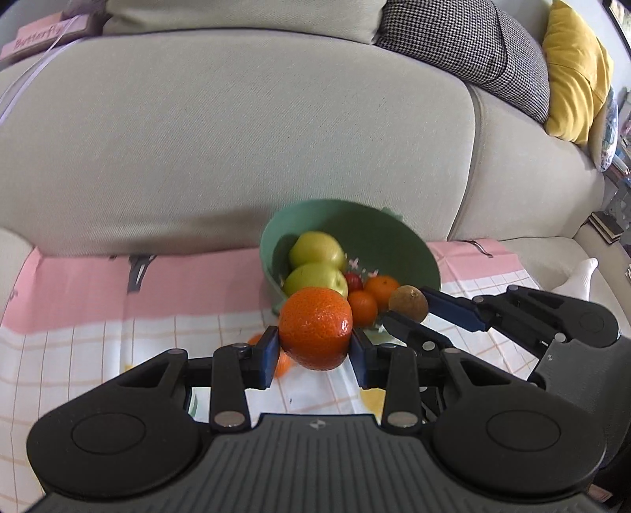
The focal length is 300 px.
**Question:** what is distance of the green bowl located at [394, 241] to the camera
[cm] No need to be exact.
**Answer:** approximately 37 centimeters

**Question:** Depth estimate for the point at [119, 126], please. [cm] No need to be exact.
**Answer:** approximately 26 centimeters

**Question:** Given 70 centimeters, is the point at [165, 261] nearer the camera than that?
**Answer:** yep

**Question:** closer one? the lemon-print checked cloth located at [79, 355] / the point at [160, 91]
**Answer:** the lemon-print checked cloth located at [79, 355]

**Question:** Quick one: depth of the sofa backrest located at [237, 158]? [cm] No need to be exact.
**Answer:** approximately 34 centimeters

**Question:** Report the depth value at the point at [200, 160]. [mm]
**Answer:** approximately 320 millimeters

